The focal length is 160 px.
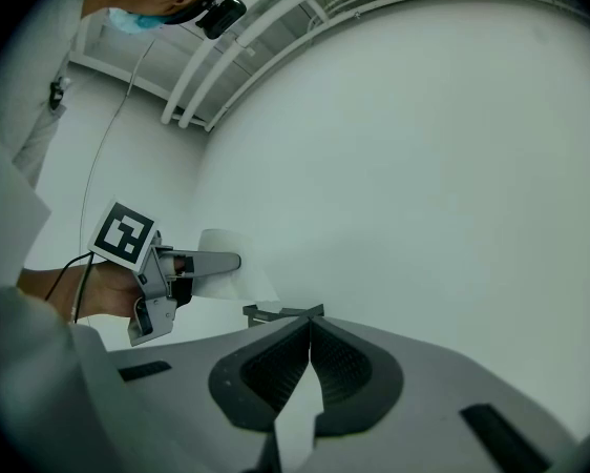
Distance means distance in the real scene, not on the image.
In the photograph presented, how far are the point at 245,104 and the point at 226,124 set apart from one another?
0.819 feet

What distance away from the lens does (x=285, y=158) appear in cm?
51.0

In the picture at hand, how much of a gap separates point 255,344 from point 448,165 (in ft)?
1.27

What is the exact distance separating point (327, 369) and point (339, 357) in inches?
0.74

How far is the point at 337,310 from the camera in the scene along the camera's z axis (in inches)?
12.09

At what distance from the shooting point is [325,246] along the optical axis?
13.87 inches

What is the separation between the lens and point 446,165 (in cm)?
21.0

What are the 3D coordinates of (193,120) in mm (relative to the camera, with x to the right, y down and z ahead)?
(-970, -1091, 1187)

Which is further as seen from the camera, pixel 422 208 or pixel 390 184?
pixel 390 184

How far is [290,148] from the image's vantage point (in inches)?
19.80

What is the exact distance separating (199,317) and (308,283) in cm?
74.6

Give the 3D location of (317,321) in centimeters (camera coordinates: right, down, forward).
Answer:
(1.4, 5.5, 9.4)

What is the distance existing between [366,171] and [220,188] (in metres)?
0.76

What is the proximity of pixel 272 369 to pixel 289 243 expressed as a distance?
0.36 m

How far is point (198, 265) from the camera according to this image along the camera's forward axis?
0.17 m

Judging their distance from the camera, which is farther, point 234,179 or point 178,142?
point 178,142

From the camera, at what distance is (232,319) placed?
0.55 m

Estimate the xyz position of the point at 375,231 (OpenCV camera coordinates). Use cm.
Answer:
(15.6, -1.0, 28.7)

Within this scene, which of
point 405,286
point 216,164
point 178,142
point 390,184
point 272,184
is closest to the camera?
point 405,286

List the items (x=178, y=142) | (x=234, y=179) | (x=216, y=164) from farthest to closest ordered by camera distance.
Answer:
(x=178, y=142) → (x=216, y=164) → (x=234, y=179)

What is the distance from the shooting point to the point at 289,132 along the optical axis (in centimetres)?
52.8

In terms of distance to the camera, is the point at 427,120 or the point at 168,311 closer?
the point at 168,311

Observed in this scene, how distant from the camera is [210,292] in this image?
20.2 centimetres
